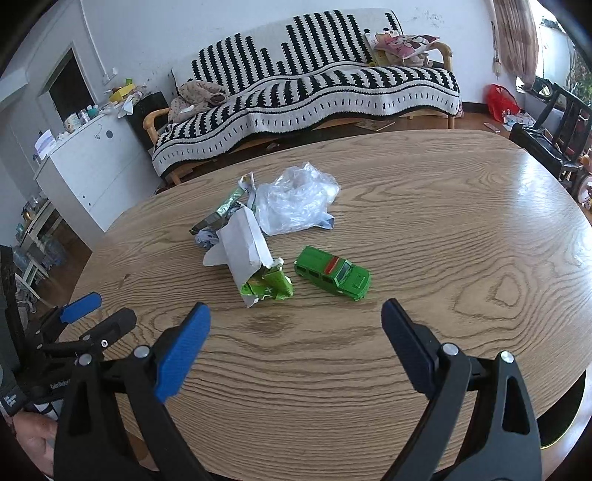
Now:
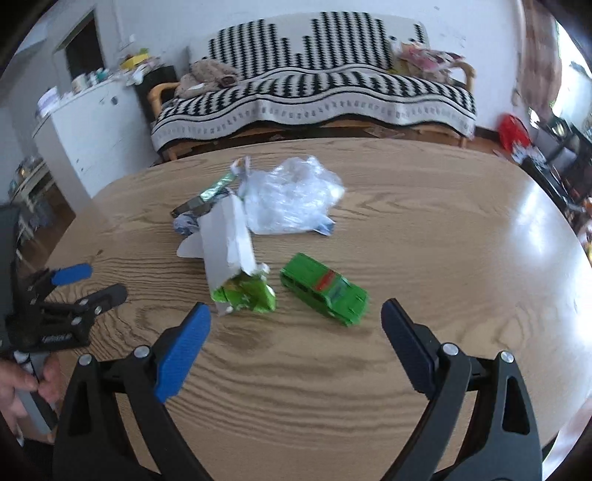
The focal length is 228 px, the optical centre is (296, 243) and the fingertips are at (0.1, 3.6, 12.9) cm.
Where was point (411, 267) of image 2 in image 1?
[407, 245]
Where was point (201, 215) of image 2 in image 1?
[219, 228]
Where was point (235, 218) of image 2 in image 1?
[250, 225]
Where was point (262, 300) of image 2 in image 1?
[282, 289]
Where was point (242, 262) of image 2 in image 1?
[261, 259]
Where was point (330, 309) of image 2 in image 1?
[339, 288]
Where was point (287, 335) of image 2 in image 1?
[307, 315]
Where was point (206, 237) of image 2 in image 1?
[228, 245]
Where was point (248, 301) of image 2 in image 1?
[271, 292]
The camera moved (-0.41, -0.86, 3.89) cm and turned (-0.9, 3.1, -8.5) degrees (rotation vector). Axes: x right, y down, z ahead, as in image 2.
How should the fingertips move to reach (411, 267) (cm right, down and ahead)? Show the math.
Same point in image 1: (407, 245)
Lens distortion: too large to triangulate
Estimated depth ≈ 20.2 cm
Right of the camera ≈ 11.2 cm
Down from the camera ≈ 2.4 cm
From the fingertips = (right, down, depth) - fingertips = (11.2, 2.4, 20.2) - (0.1, 3.6, 12.9) = (11.1, -1.2, 7.3) cm
Between the fingers? no
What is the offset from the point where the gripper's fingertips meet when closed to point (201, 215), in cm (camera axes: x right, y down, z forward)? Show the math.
Same point in image 1: (219, 228)
Lens distortion: small
With the camera's turn undone = (219, 228) rotated by (0.9, -3.1, 8.5) degrees = (208, 212)
Shift in x = 208 - 201 = 7 px, too small to triangulate
Estimated depth ≈ 21.8 cm
Right of the camera ≈ -9.8 cm
Down from the camera ≈ -2.9 cm
From the fingertips = (right, down, depth) - fingertips = (-9.8, -2.9, 21.8) - (0.1, 3.6, 12.9) = (-9.9, -6.5, 8.9) cm
Between the fingers? no
